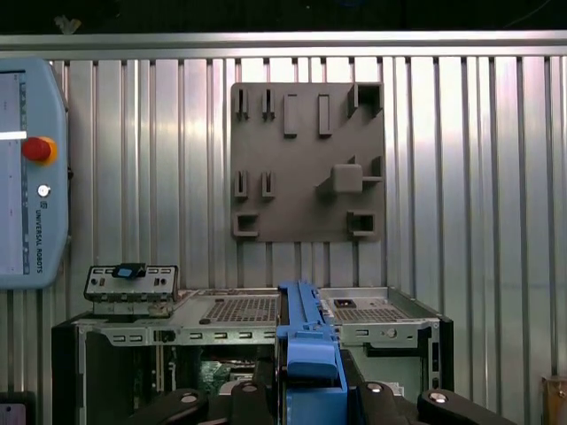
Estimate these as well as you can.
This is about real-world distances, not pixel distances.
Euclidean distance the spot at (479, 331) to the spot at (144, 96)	570 millimeters.
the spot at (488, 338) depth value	488 millimeters.
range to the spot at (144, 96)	481 millimeters.
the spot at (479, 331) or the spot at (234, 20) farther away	The spot at (234, 20).
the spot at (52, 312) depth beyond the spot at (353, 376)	355 millimeters.
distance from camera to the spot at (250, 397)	101 millimeters.
